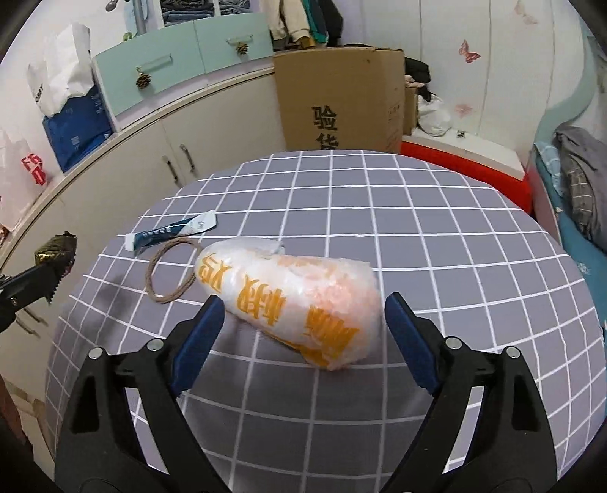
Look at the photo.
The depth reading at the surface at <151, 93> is 21.5 inches.
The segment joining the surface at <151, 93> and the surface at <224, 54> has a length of 13.0 inches.
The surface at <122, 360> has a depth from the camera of 2.1 inches.
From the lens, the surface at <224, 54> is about 26.5 inches away.
